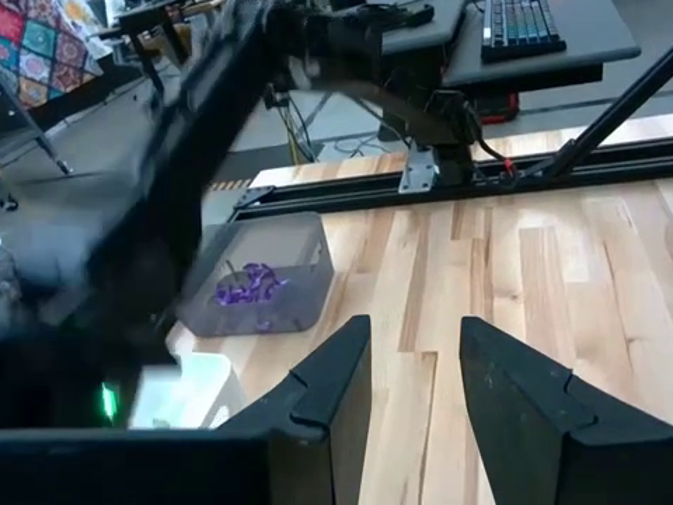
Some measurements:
Q: Find the depth of the grey bin @ 302,267. Report lengths in inches.
A: 20
Q: Find the depth of the surface at 666,288. Report lengths in inches.
A: 17
Q: Find the depth of the surface at 11,119. Report lengths in inches.
A: 170
Q: Find the depth of the surface at 666,195. Report lengths in inches.
A: 21
